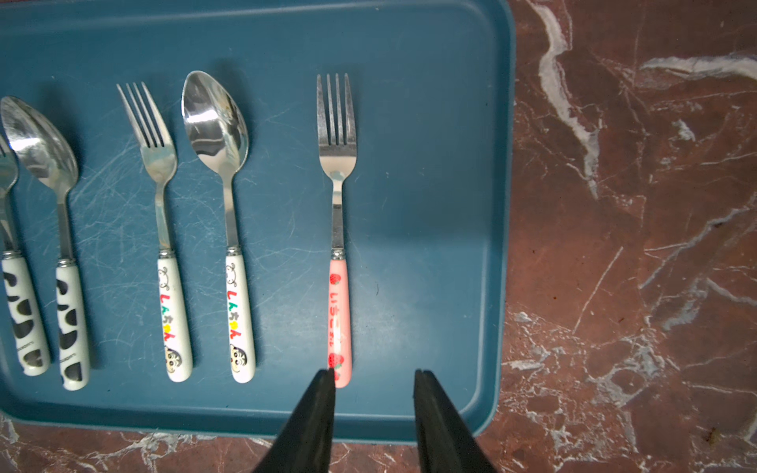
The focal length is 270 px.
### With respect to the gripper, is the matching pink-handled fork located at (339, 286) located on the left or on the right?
left

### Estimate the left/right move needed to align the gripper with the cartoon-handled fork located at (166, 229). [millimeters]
left by 138

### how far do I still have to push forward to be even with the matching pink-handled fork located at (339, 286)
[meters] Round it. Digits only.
0.07

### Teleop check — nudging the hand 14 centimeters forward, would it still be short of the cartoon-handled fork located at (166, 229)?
Nope.

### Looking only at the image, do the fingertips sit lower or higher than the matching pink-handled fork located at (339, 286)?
Lower.

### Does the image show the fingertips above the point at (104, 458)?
Yep.

